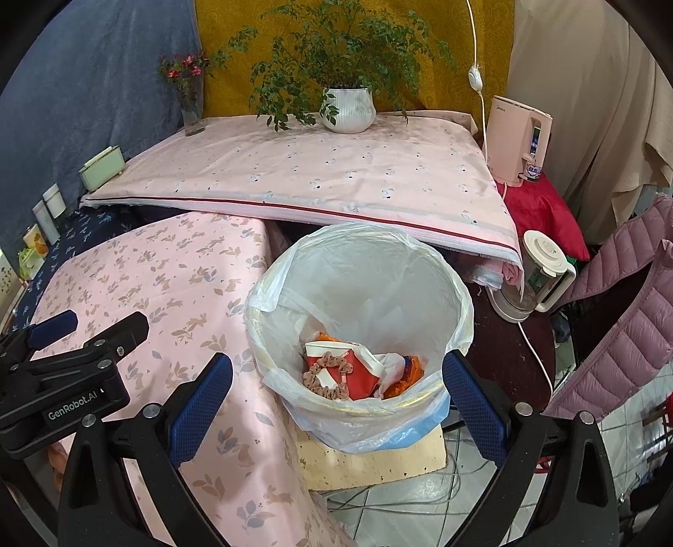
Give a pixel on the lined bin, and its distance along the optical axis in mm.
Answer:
(358, 303), 447 mm

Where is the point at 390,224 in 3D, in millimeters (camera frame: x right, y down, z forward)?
(75, -84, 360)

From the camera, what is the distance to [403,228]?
0.35 metres

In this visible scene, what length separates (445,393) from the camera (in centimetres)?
23.5

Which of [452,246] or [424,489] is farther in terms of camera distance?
[424,489]

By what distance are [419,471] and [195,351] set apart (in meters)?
0.40

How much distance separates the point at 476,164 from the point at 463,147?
124mm

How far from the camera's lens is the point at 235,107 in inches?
37.31

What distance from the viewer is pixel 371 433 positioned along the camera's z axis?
0.718 feet

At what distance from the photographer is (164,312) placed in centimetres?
29.4

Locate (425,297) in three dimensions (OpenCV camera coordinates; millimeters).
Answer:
(125, 21, 360)

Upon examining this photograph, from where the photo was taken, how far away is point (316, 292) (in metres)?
0.39

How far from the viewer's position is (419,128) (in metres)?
0.69

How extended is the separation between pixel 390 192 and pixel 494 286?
0.749ft

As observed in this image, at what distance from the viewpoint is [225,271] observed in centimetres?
33.7

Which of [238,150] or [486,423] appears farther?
[238,150]

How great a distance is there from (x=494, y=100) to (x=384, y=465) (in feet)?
2.84

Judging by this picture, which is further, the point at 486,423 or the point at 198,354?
the point at 198,354
